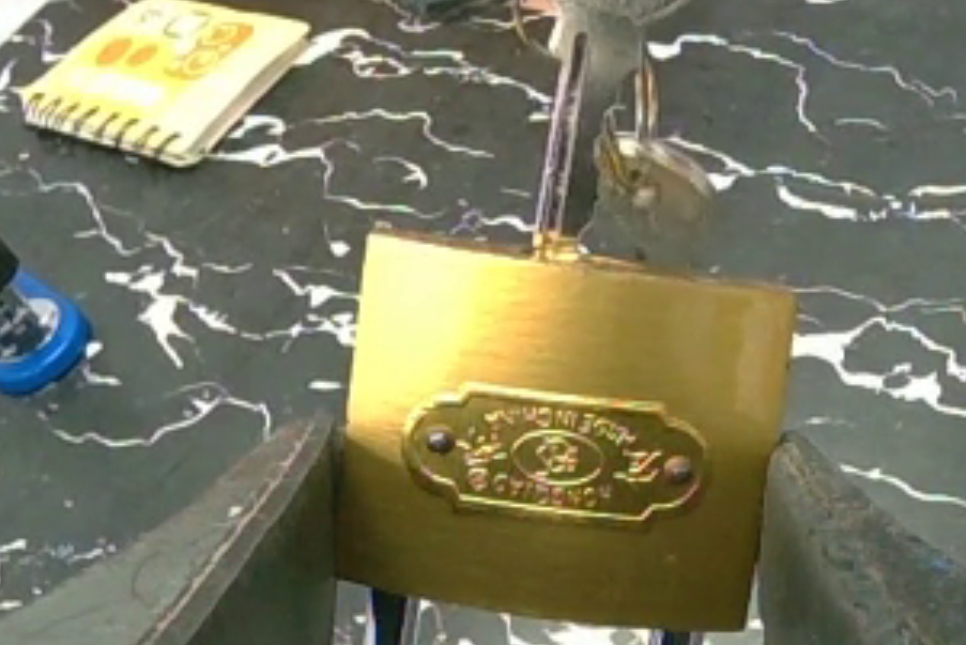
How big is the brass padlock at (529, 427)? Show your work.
Physical span ≈ 4.5 cm
Opposite edges: (349, 404), (766, 459)
Span in pixels = sqrt((766 - 349)^2 + (459 - 404)^2) = 421 px
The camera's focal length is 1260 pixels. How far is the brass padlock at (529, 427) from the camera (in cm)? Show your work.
Depth = focal length * physical span / span in pixels = 1260 * 4.5 / 421 = 13.5 cm
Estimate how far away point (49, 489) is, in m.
0.39
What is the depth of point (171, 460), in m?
0.38
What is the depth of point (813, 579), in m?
0.11
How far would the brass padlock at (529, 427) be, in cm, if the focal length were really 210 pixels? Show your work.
Depth = focal length * physical span / span in pixels = 210 * 4.5 / 421 = 2.2 cm
